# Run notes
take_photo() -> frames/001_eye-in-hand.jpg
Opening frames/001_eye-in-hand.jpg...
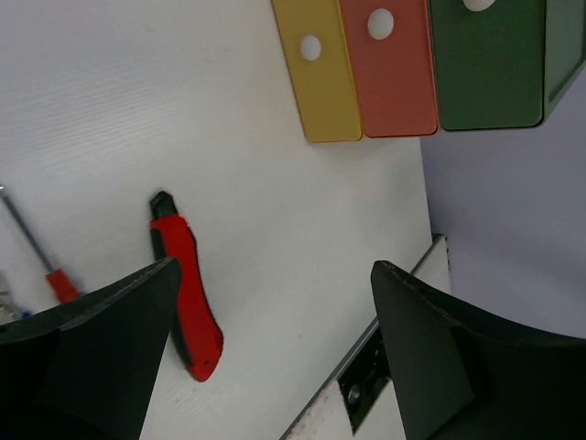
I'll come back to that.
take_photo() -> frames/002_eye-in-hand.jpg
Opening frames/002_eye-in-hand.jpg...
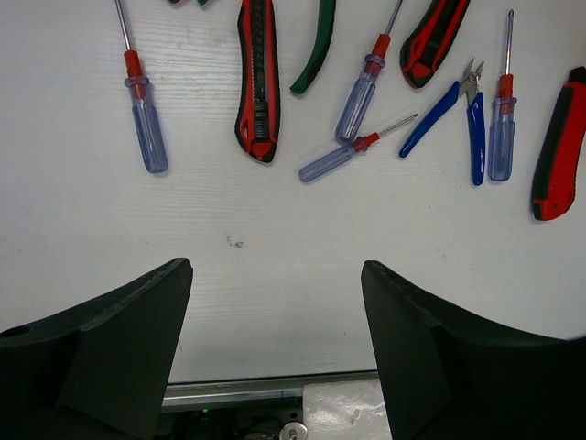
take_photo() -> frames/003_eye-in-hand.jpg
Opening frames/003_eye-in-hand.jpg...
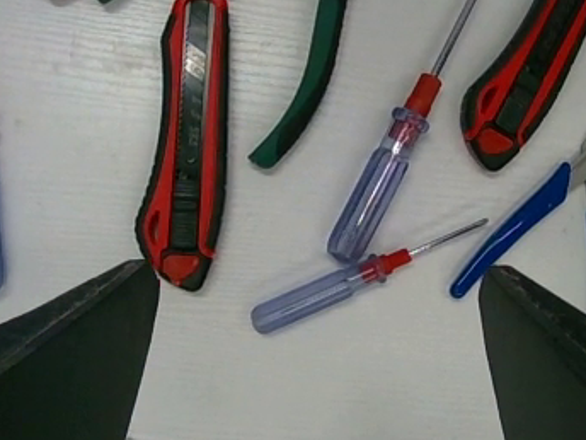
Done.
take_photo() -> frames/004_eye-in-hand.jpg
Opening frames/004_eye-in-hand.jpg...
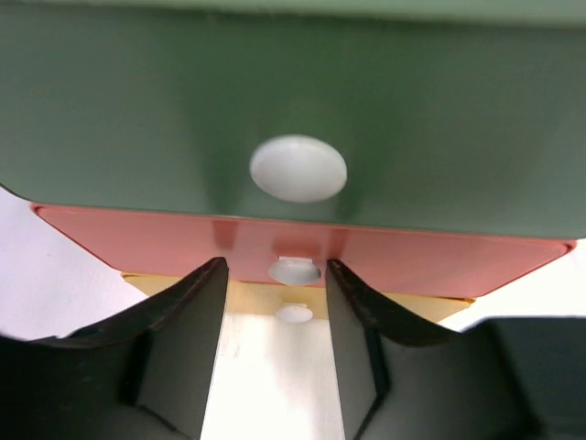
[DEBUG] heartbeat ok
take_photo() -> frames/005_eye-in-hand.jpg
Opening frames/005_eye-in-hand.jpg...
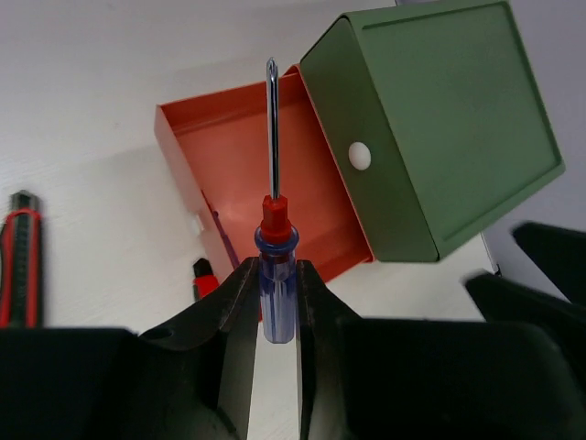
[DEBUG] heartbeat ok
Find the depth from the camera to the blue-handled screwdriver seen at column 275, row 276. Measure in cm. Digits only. 13.2
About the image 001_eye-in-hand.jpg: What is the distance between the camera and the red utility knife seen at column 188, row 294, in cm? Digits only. 28.0
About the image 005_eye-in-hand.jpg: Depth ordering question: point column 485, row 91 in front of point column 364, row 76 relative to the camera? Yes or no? no
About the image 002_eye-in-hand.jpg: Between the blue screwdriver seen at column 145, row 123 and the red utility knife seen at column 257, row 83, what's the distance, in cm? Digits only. 10.3
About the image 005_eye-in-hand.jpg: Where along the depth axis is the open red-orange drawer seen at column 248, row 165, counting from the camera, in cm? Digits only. 35.0
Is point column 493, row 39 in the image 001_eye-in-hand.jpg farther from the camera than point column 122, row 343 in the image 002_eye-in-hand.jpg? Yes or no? yes
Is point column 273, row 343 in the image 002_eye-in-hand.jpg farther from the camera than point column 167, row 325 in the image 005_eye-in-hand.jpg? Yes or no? yes
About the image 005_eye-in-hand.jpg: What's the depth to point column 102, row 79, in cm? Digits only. 36.3
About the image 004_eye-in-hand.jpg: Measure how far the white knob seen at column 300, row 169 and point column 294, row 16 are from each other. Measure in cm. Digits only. 3.6
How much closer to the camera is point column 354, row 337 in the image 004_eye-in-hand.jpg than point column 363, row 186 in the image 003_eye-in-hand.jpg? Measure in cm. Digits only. 24.4
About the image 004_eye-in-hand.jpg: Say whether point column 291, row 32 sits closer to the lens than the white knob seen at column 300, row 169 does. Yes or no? yes
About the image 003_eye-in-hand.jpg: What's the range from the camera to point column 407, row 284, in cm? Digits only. 33.8
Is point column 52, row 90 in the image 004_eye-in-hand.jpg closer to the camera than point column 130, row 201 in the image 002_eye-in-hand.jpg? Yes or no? yes
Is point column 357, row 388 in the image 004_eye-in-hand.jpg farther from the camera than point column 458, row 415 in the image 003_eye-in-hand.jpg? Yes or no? no
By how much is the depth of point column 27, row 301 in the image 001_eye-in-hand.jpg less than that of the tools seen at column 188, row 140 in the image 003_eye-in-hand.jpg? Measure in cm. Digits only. 10.4
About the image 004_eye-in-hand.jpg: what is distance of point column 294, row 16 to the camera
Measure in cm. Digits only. 6.2
